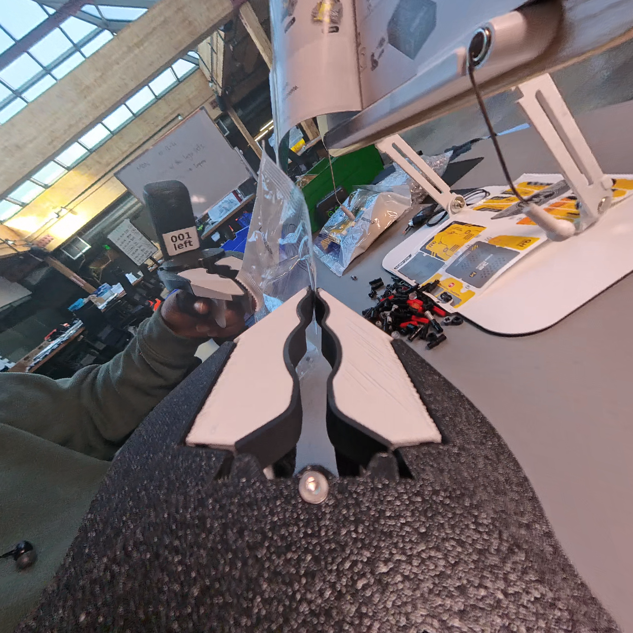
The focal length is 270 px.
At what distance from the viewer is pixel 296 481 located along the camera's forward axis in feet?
0.175

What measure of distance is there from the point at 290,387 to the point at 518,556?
0.185 ft

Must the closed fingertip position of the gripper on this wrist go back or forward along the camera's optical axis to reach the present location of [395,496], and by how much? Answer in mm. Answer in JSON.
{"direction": "back", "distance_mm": 102}

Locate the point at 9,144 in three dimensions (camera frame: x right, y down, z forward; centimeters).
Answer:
(-444.2, -249.0, 384.6)

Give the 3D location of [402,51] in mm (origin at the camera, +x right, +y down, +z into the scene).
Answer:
(51, -159, 159)

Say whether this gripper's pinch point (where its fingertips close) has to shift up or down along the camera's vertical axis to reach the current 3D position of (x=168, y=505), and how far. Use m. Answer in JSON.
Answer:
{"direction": "down", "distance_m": 0.051}

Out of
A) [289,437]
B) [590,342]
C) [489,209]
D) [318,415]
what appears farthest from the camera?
[489,209]

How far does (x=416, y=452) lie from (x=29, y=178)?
20.655 ft

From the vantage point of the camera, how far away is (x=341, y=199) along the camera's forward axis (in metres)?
0.596

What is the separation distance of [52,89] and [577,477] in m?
6.438

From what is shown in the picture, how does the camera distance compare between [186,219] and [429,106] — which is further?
[186,219]

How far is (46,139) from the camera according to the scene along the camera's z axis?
3.981 meters

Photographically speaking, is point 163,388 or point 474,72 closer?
point 474,72

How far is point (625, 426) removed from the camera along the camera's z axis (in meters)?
0.126

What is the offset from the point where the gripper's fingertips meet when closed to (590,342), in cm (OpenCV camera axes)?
(16.4, 3.0, 0.6)

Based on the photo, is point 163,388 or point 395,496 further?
point 163,388

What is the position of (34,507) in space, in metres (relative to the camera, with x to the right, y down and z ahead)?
(-0.276, 0.187, 0.260)

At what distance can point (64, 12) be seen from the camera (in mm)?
3621

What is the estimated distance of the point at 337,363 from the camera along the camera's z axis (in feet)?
0.289

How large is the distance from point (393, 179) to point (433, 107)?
325mm

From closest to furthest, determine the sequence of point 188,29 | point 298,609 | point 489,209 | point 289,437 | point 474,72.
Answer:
point 298,609
point 289,437
point 474,72
point 489,209
point 188,29

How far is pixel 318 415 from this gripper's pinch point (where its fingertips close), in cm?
13.9

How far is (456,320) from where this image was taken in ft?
0.742

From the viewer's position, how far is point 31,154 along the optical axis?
12.969 feet

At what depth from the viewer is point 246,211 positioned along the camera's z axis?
10.244 feet

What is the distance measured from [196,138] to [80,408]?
8.247 ft

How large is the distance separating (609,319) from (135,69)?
6.301 metres
